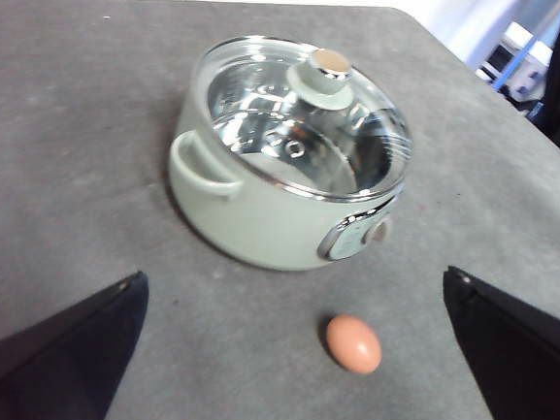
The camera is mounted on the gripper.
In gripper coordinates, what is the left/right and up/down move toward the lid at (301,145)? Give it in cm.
0.6 to the right; 6.3 down
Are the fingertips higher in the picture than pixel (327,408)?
Yep
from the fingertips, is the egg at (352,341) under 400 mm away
Yep
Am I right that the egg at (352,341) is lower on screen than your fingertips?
Yep
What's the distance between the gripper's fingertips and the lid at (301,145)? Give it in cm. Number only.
42.9
